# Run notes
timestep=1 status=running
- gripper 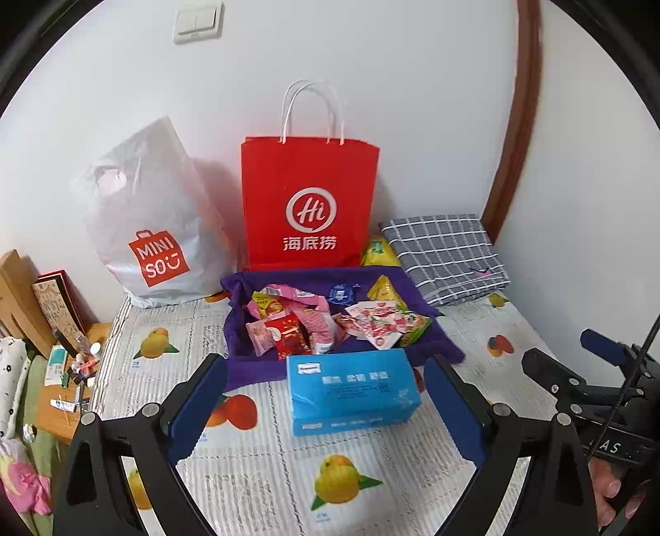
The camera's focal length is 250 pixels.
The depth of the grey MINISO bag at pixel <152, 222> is 11.9 inches.
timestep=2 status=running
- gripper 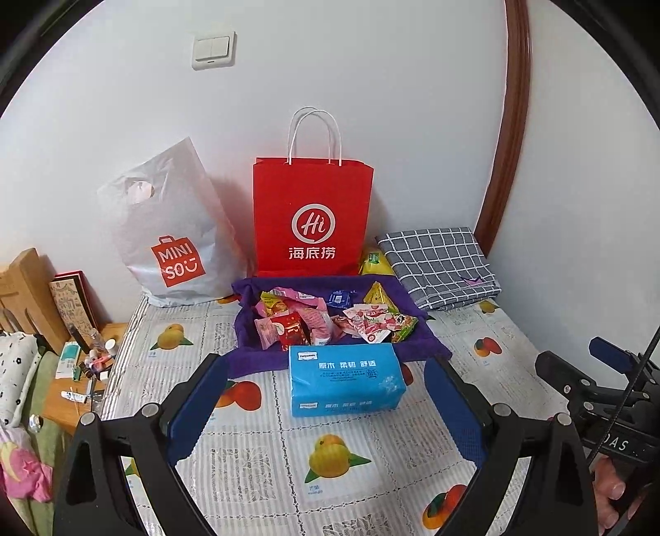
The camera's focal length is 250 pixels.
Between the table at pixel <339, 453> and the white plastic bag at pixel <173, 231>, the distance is 16.8 inches.
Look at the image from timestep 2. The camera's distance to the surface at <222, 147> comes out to 17.2 inches.
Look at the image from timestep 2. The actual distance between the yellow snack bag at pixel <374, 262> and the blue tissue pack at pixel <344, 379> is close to 13.6 inches.
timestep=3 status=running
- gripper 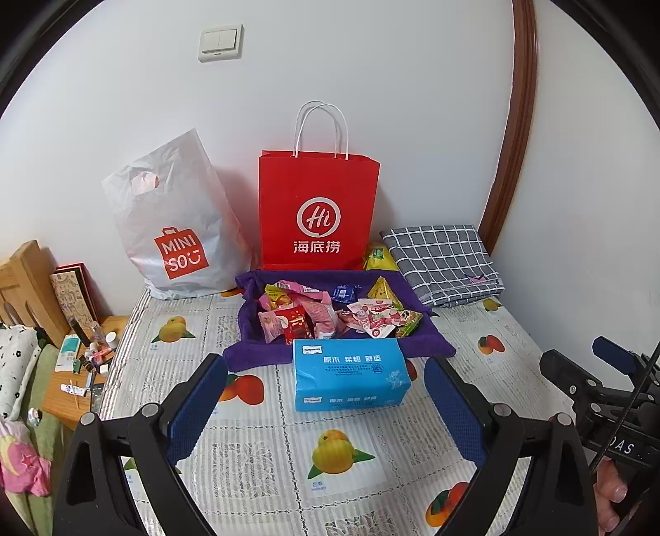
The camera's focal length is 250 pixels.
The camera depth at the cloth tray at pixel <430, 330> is 16.6 inches.
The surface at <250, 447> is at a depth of 10.3 inches.
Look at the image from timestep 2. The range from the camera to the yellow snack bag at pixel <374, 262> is 23.4 inches.
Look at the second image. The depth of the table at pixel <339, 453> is 10.8 inches.
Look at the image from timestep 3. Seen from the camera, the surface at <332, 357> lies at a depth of 12.9 inches.
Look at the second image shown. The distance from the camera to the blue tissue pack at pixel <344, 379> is 12.2 inches.
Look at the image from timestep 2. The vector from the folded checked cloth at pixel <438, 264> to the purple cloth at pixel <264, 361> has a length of 19.3 inches.
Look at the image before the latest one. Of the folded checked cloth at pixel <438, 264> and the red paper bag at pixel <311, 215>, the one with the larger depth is the folded checked cloth.
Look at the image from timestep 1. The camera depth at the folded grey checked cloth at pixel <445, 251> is 22.3 inches.
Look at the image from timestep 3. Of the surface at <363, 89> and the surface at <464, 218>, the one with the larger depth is the surface at <464, 218>.
